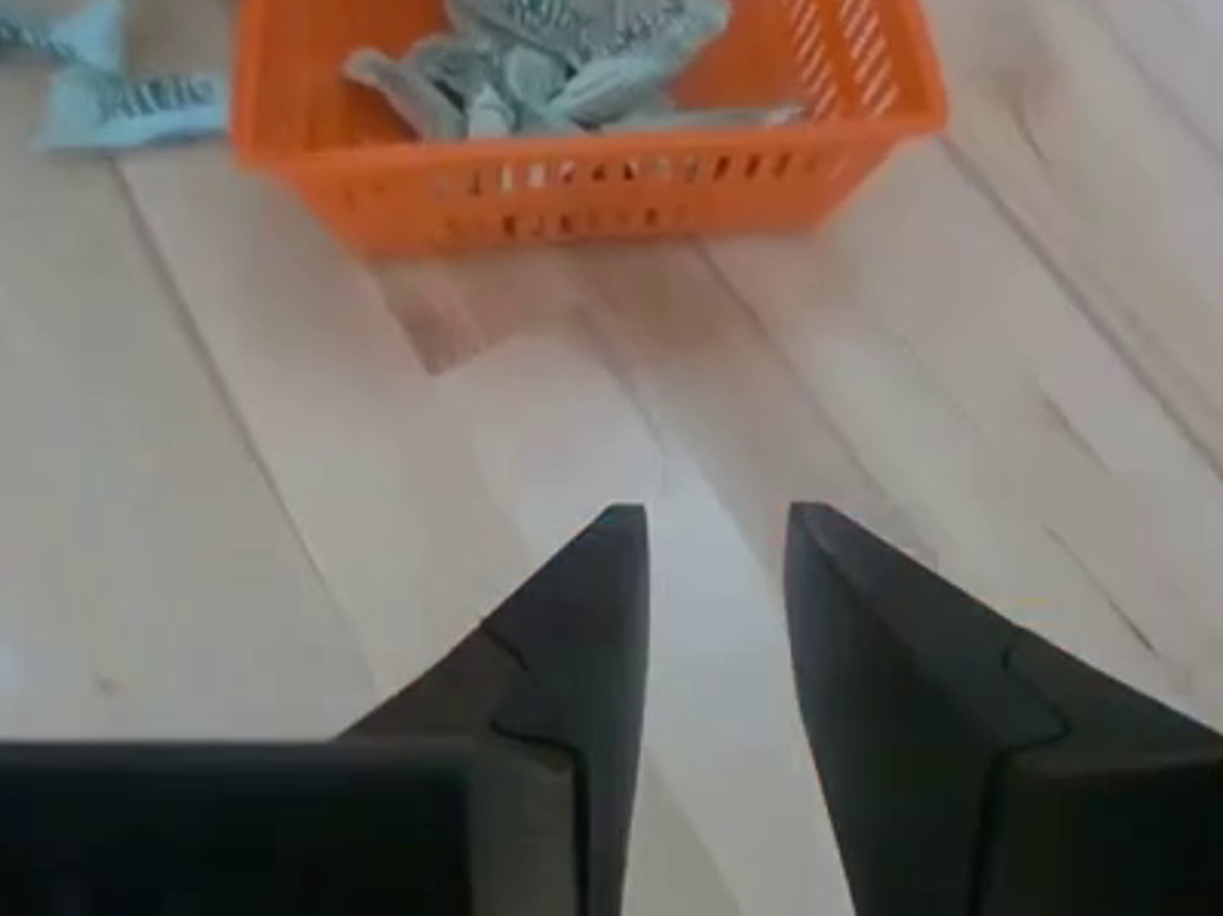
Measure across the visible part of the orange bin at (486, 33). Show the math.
Actual size ≈ 15.2 cm
Edge pixels: (240, 33), (927, 33)
Size in the image = 927 - 240 = 687 px
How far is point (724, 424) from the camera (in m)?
0.246
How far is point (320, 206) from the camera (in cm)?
22.1
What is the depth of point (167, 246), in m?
0.257
